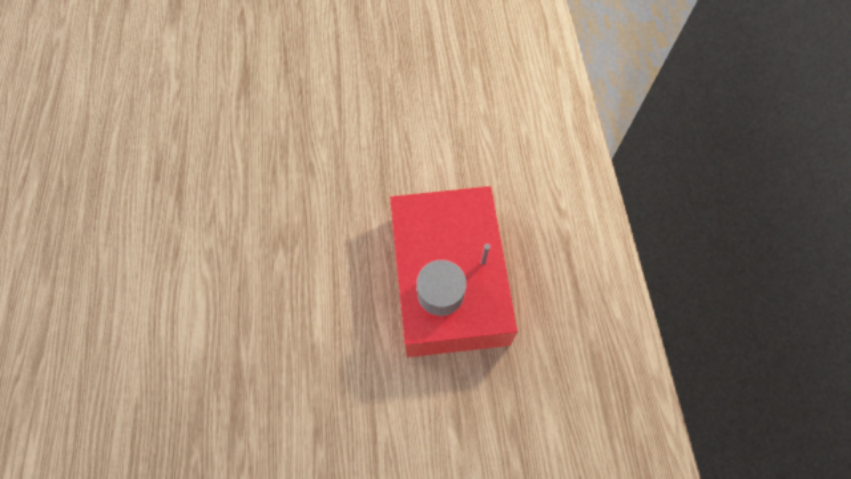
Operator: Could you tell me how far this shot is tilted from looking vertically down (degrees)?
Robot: 24
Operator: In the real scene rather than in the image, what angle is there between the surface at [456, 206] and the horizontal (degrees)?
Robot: 0
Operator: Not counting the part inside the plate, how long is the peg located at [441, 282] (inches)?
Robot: 1
